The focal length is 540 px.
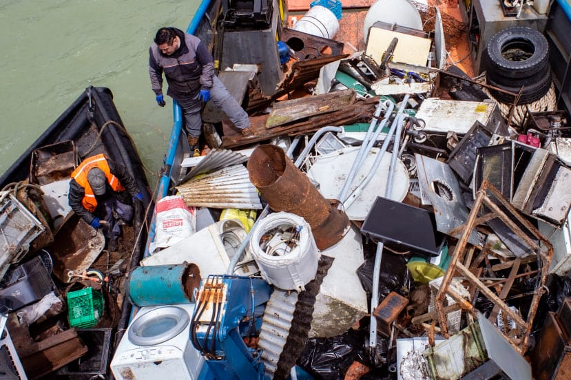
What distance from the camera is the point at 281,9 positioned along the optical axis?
8217 millimetres

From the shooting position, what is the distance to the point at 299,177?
4626 millimetres

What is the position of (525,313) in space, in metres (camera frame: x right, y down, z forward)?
(2.23, 1.15, 4.81)

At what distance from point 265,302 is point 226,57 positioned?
4.11 metres

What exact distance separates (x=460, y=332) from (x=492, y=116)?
278 centimetres

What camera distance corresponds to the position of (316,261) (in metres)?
4.46

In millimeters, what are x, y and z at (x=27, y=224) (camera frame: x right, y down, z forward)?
(-2905, 391, 6397)

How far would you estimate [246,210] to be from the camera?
18.4ft

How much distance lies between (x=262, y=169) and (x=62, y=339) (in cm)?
278

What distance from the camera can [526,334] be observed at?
412 centimetres

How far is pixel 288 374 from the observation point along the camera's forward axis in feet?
14.7

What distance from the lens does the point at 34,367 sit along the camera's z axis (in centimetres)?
564

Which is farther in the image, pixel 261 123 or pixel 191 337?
pixel 261 123

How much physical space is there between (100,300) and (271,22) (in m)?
4.09

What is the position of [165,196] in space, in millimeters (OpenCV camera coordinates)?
(-1301, 70, 6046)

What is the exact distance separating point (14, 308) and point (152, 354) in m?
2.78

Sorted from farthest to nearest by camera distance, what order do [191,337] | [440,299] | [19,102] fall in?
[19,102], [440,299], [191,337]

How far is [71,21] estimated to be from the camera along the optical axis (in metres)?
12.4

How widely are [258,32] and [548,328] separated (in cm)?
511

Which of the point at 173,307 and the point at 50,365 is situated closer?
the point at 173,307

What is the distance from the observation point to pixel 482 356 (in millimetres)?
3493

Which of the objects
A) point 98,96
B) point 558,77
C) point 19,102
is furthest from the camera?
point 19,102
